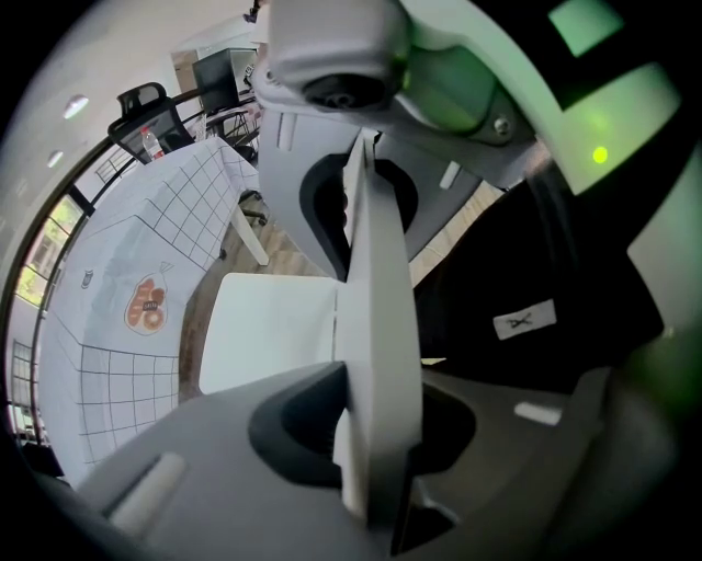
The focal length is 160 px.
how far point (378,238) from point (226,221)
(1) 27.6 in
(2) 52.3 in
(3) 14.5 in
1
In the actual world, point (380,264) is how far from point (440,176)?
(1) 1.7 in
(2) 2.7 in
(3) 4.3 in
1
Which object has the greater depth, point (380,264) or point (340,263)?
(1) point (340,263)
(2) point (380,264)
1
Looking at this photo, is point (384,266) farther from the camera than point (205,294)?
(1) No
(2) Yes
1
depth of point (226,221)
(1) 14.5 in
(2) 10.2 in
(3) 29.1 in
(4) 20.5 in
4
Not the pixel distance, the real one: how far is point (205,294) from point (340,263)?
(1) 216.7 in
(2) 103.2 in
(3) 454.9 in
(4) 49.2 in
4
